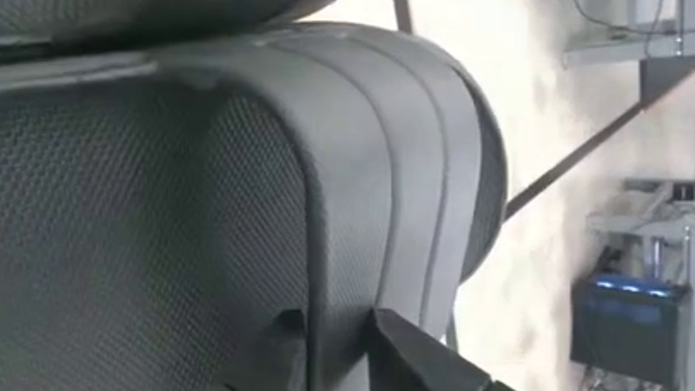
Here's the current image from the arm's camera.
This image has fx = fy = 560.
In the real scene, the spot at pixel <616, 235> and the spot at pixel <325, 213> are separated by 3.49 meters, point to point.
In this image, the depth of the spot at pixel <325, 213> is roughly 0.10 meters.
Between the spot at pixel <402, 290> and the spot at pixel <616, 235>, the one lying at greater depth is the spot at pixel <616, 235>.
